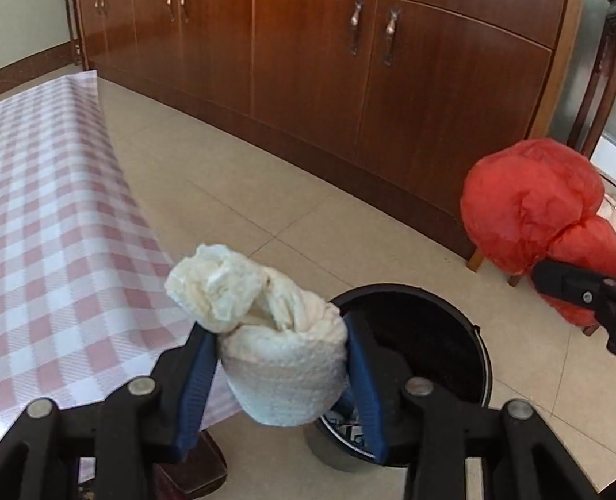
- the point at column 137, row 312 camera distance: 6 in
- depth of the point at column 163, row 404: 3 in
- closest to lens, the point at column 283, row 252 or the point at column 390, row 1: The point at column 390, row 1
